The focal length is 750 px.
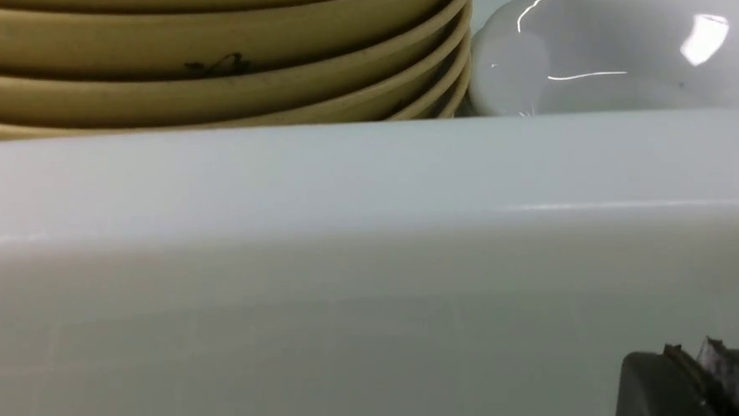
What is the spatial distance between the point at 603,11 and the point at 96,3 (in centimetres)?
20.6

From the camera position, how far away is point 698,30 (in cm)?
30.1

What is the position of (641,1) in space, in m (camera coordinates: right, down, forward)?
(0.111, -0.085, 0.305)

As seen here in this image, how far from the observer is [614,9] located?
0.30 meters

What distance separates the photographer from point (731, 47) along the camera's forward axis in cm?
29.5

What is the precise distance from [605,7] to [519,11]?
3.6 cm

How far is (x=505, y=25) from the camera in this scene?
0.981 feet

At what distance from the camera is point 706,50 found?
0.30 meters

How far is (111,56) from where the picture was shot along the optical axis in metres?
0.19

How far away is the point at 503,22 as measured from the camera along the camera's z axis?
0.982 feet

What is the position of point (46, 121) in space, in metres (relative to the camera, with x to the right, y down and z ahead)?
(-0.081, -0.022, 0.195)

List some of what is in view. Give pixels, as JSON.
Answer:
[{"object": "white box", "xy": [367, 243]}]

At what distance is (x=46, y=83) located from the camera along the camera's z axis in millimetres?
187

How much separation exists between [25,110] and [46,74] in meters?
0.01
